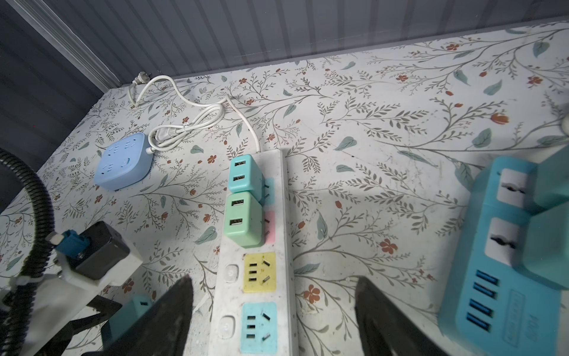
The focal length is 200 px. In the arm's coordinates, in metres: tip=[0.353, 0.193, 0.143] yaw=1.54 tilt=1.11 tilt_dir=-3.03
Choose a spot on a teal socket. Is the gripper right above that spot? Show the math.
Teal socket: at (244, 209)
Going straight down, the gripper lands at: (308, 307)
Error right in the picture ≈ -0.042 m
Error up in the picture ≈ 0.070 m
Picture right, in the arm's axes = (cos(yaw), sin(yaw)) = (cos(1.54), sin(1.54)) = (0.031, 1.000)
Picture up, in the arm's axes = (-sin(yaw), cos(yaw)) = (-1.000, 0.031)
Move = error right · picture right + error up · picture up = -0.042 · (0.031, 1.000) + 0.070 · (-1.000, 0.031) = (-0.071, -0.040) m
Target = tip + move = (0.353, 0.193) + (-0.071, -0.040) = (0.282, 0.153) m
Length of the move = √((-0.071)² + (-0.040)²) = 0.081 m
Lined up (within 0.02 m)? 0.081 ≥ 0.02, so no
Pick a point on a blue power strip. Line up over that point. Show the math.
Blue power strip: at (498, 314)
Going straight down, the gripper lands at: (308, 307)
Error right in the picture ≈ 0.135 m
Error up in the picture ≈ -0.009 m
Picture right, in the arm's axes = (cos(yaw), sin(yaw)) = (cos(1.54), sin(1.54)) = (0.031, 1.000)
Picture up, in the arm's axes = (-sin(yaw), cos(yaw)) = (-1.000, 0.031)
Move = error right · picture right + error up · picture up = 0.135 · (0.031, 1.000) + (-0.009) · (-1.000, 0.031) = (0.013, 0.135) m
Target = tip + move = (0.353, 0.193) + (0.013, 0.135) = (0.366, 0.328) m
Length of the move = √(0.013² + 0.135²) = 0.136 m
Already lined up (within 0.02 m)? 0.136 ≥ 0.02, so no
